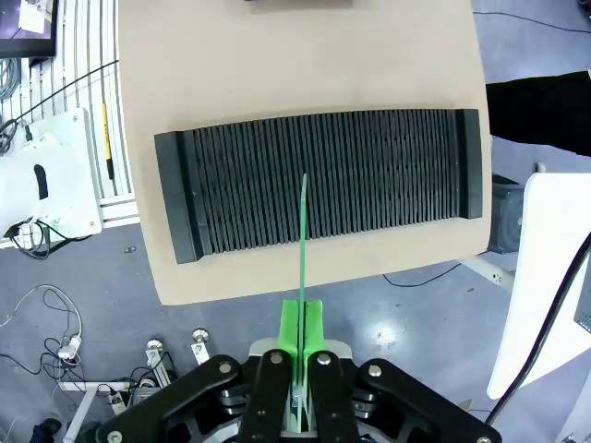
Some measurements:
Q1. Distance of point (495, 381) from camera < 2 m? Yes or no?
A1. yes

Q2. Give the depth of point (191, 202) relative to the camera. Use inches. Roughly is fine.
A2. 17

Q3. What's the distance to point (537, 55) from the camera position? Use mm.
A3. 1380

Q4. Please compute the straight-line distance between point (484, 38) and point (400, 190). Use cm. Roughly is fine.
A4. 151

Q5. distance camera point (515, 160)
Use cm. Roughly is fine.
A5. 151

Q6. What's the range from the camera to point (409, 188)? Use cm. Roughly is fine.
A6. 48

